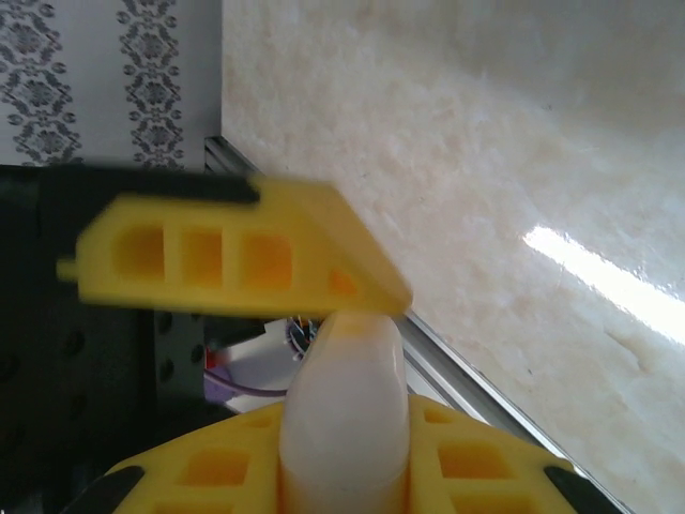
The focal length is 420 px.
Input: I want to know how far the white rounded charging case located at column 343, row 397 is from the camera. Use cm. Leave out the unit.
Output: 6.6
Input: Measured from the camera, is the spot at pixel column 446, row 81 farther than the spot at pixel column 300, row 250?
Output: Yes.
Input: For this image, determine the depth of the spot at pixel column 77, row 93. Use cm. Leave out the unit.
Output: 51.9
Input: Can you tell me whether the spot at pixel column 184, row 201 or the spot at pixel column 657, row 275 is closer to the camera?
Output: spot at pixel column 184, row 201
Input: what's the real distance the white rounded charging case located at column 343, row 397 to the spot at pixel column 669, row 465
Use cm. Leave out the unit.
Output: 23.1
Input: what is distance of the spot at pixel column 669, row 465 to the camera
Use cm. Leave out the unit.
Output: 20.8
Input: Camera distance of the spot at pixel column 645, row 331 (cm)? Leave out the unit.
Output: 20.3
